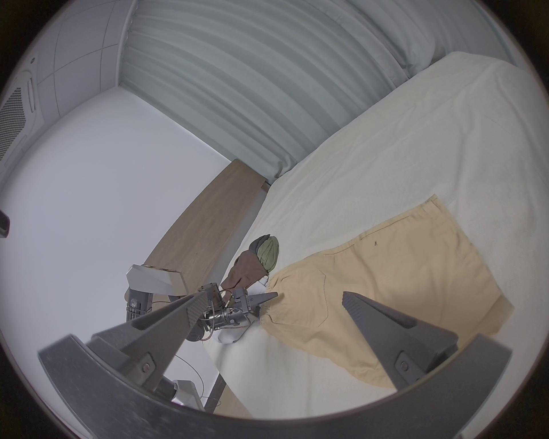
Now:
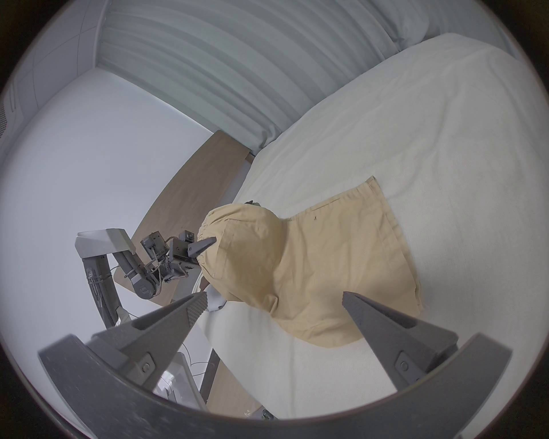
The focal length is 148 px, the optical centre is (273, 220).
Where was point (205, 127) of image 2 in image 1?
[222, 155]
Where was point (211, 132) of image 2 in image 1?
[229, 160]
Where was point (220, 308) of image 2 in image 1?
[234, 342]
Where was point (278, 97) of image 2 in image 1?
[293, 129]
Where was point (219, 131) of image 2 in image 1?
[237, 160]
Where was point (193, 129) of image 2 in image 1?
[210, 156]
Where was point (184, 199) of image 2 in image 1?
[200, 226]
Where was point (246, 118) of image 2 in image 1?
[262, 149]
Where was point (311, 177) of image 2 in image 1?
[331, 217]
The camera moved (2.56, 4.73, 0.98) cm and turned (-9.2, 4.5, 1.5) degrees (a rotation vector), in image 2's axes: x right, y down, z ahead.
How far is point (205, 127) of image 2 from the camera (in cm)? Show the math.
Match in image 1: (222, 155)
Lens distortion: too large to triangulate
Depth by eye ~ 123.9 cm
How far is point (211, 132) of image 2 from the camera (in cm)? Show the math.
Match in image 1: (229, 160)
Lens distortion: too large to triangulate
Depth by eye ~ 128.0 cm
